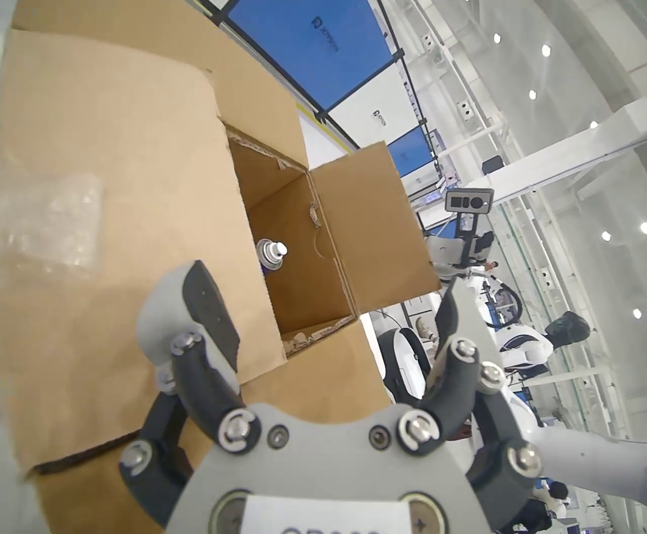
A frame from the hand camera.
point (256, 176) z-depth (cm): 33.6
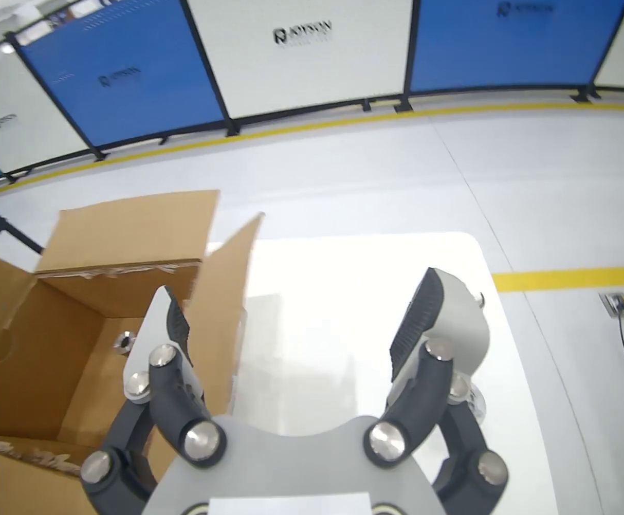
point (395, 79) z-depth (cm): 192.1
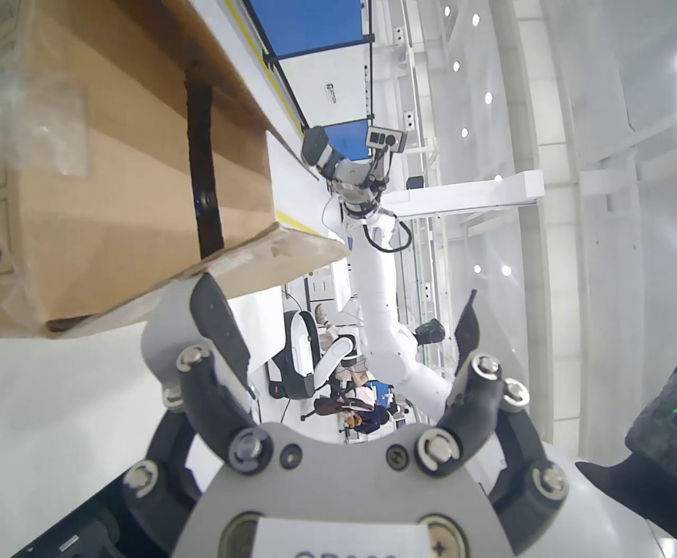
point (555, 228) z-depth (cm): 501.6
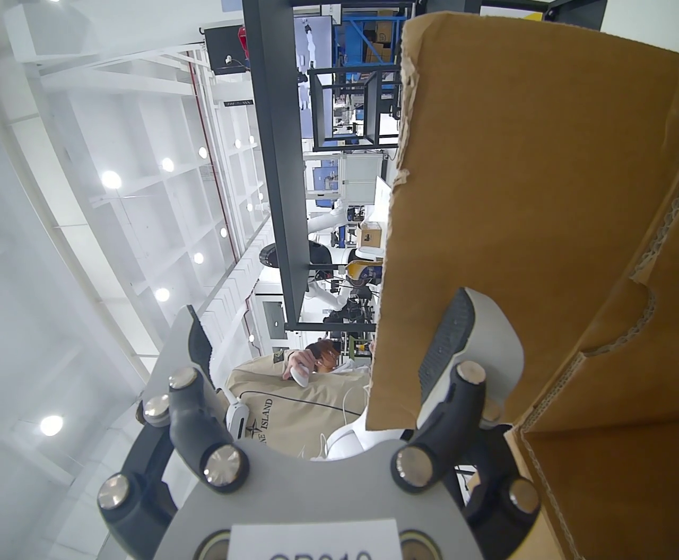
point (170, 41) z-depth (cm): 291.8
